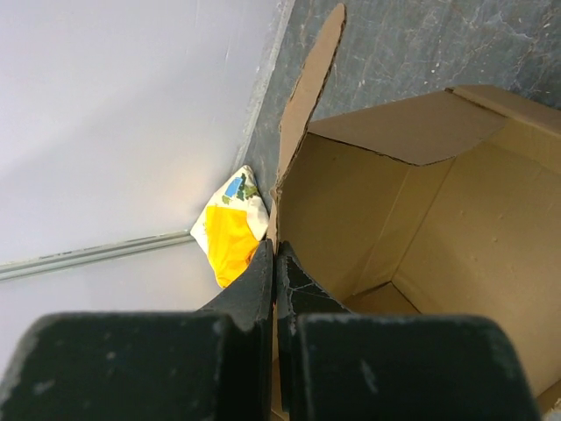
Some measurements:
- What depth would a depth sensor at the camera report for the spot at pixel <518, 246> (millimetres)?
- It's 294 millimetres away.
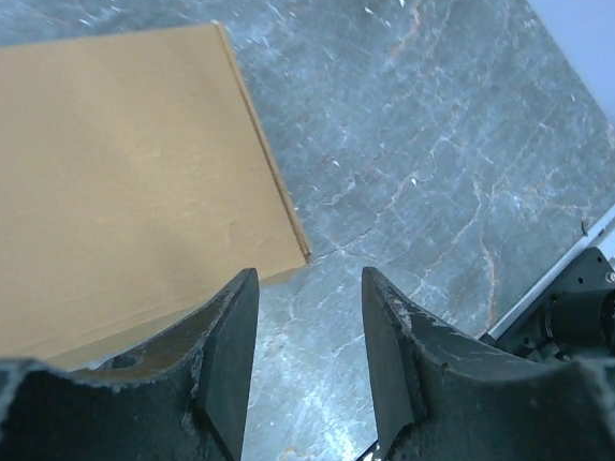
- What depth would a depth sensor at the camera report for the spot at pixel <570, 23> (millimetres)?
- It's 535 millimetres away.
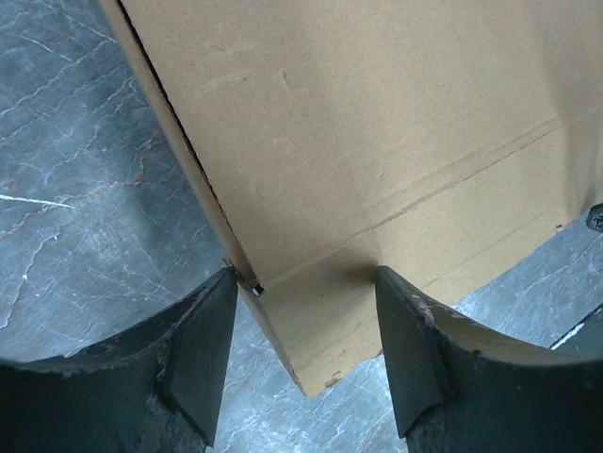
- What depth would a depth sensor at the camera report for the spot at pixel <554, 183> (millimetres)?
- It's 184 millimetres away.
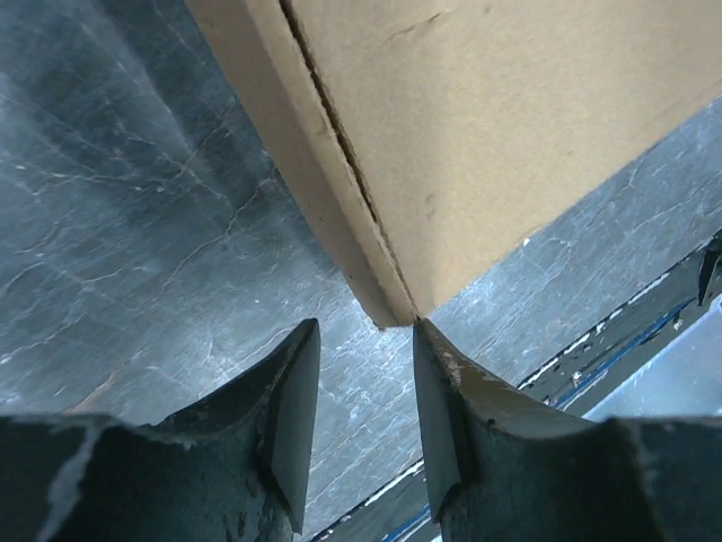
- What depth would a depth sensor at the camera report for the spot at pixel <399, 106> (millimetres)?
- It's 86 millimetres away.
